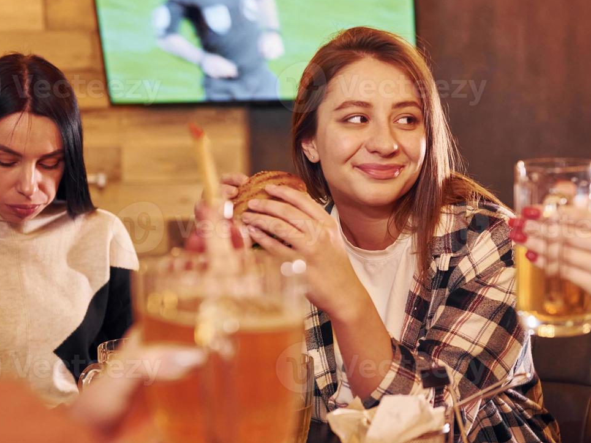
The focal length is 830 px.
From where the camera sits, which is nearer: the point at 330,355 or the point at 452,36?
the point at 330,355

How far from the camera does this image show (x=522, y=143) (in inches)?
178

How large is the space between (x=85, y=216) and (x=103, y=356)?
41.7 inches

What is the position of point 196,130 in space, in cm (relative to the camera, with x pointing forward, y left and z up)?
(66, 8, 7)

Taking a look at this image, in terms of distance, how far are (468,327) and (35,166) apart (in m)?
1.12

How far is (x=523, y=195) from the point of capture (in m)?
0.93

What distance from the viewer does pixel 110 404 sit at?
62 centimetres

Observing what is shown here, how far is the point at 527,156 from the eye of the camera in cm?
453

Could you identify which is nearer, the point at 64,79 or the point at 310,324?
the point at 310,324

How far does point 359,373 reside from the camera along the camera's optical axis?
54.4 inches

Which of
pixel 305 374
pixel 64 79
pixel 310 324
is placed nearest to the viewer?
pixel 305 374

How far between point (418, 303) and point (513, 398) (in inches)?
11.4

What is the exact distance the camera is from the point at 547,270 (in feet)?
2.91

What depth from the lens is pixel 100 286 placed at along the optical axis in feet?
7.40

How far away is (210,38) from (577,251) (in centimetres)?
351

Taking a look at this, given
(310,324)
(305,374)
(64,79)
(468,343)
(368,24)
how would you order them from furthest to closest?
(368,24)
(64,79)
(310,324)
(468,343)
(305,374)

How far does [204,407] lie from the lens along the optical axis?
54 cm

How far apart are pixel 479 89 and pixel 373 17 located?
737 millimetres

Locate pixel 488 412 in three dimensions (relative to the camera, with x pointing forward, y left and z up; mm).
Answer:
(1508, -358, -355)

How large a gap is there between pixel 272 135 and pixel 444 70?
101cm

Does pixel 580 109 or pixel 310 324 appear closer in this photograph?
pixel 310 324

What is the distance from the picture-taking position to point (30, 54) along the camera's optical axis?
7.21ft

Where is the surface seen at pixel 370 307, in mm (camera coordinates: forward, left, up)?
(1390, -128, -146)
